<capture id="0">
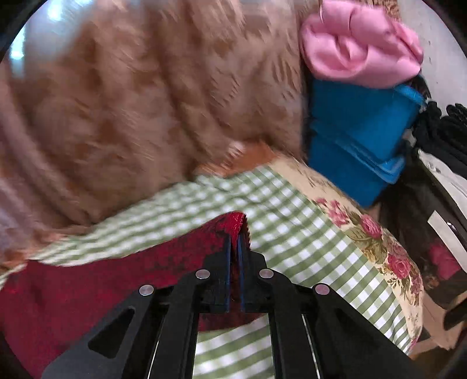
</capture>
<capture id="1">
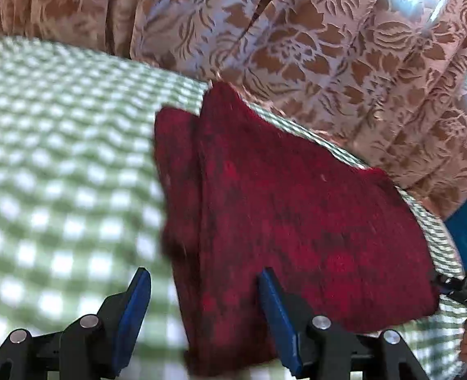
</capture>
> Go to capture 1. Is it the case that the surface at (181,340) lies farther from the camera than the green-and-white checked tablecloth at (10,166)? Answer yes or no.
no
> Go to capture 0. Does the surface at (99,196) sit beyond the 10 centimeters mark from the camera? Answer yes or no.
yes
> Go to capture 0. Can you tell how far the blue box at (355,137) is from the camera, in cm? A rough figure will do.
34 centimeters
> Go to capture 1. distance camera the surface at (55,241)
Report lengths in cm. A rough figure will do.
13 centimeters
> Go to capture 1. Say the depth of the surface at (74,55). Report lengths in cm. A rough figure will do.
32 centimeters
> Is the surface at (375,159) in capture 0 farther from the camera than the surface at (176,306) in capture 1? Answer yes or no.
yes
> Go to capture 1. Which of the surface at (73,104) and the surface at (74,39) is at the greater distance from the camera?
the surface at (74,39)
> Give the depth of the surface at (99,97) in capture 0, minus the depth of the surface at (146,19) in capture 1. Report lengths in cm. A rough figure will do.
-15 centimeters
